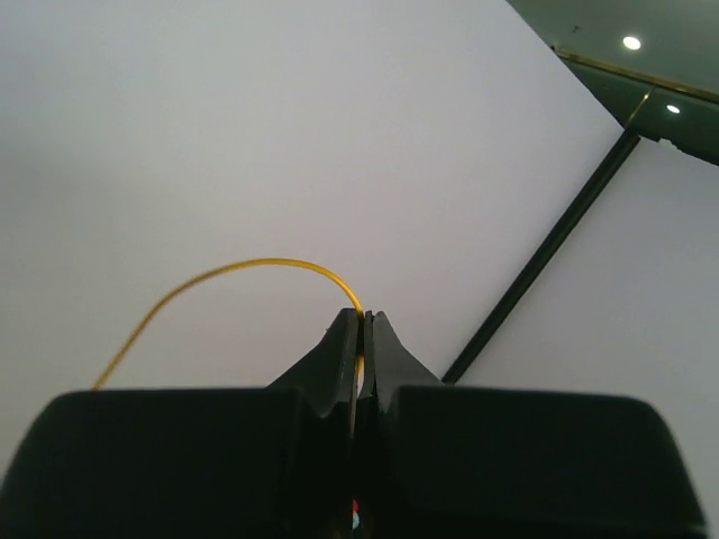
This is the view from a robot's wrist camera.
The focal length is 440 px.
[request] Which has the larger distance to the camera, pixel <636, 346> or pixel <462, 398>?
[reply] It would be pixel <636, 346>.
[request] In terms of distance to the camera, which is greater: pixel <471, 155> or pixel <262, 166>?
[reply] Pixel <471, 155>, I'd say.
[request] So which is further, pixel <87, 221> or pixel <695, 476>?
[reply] The farther one is pixel <695, 476>.
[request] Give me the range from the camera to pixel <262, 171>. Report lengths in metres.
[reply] That's 0.566 m.
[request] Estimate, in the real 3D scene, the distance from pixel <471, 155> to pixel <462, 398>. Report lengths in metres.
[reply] Around 0.777 m, point to point.
